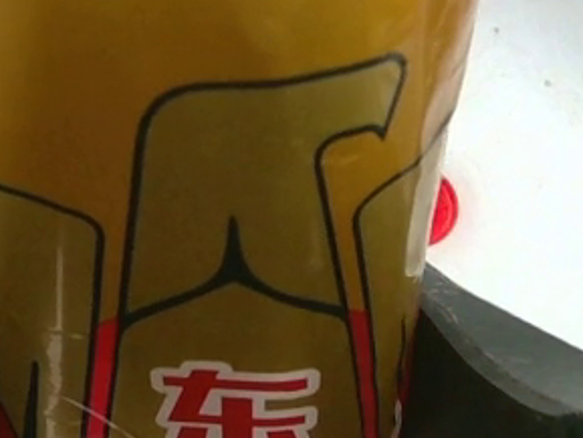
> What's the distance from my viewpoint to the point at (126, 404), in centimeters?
8.3 centimetres
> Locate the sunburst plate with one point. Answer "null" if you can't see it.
null
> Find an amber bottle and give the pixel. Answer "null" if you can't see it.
(192, 67)
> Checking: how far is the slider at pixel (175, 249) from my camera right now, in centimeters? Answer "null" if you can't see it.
null
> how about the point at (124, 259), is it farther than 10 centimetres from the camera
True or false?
false
